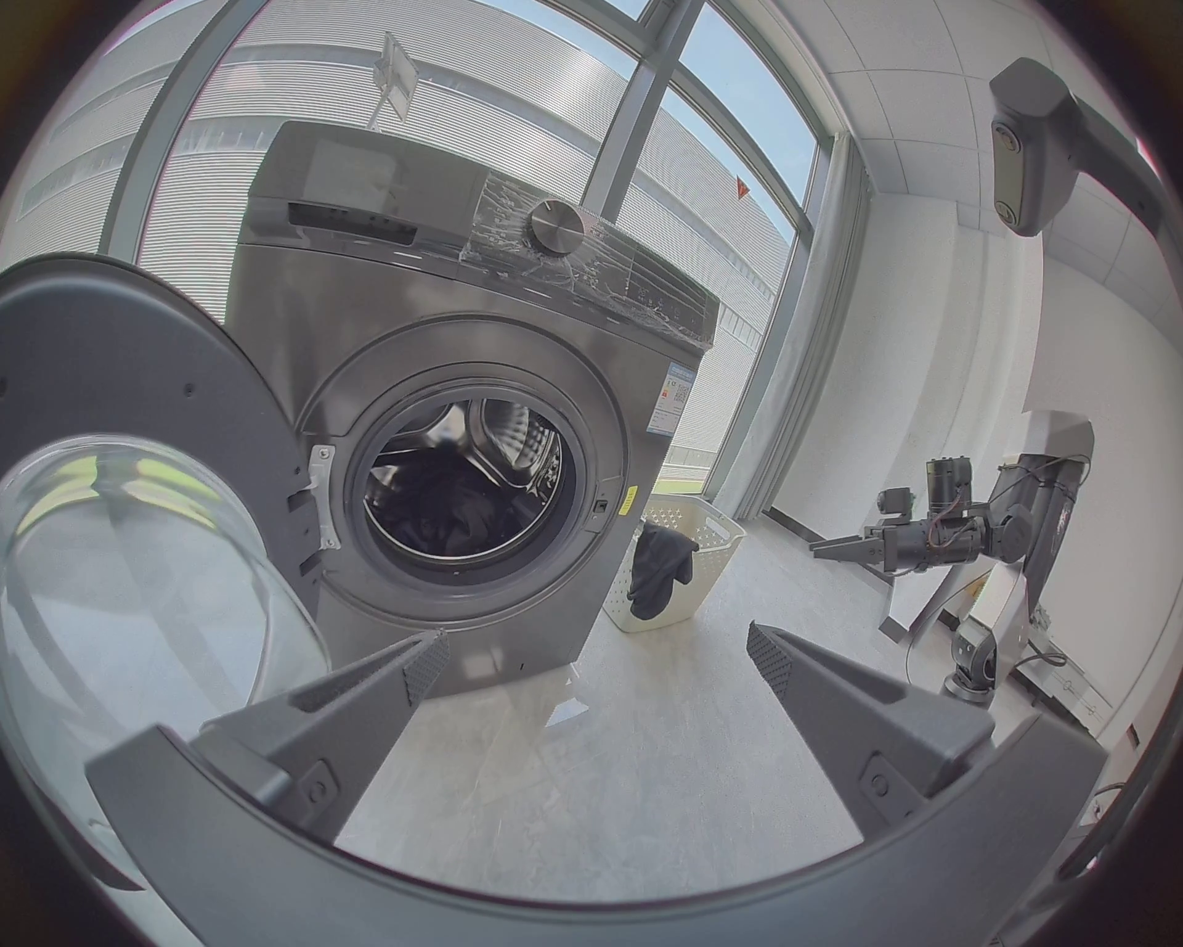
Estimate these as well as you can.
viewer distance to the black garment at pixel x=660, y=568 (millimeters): 704
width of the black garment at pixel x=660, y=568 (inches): 5.8
